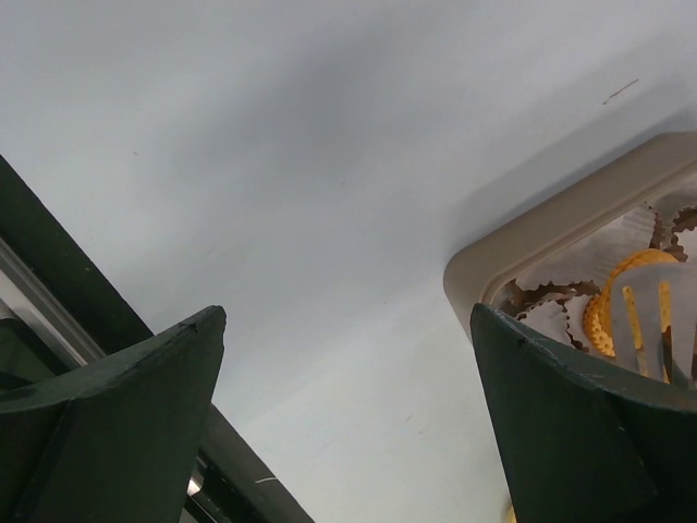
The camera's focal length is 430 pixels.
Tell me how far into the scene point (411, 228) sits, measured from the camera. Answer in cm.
I'd estimate 25.7 centimeters.
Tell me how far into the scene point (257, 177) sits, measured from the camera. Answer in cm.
I'd estimate 23.7 centimeters.
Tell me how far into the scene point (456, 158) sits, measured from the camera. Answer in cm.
I'd estimate 25.1 centimeters.
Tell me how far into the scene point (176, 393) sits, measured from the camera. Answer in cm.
I'd estimate 10.8 centimeters.
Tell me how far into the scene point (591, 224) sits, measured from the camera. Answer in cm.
I'd estimate 21.2 centimeters.
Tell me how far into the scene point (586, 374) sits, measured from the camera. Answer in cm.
I'd estimate 8.5 centimeters.
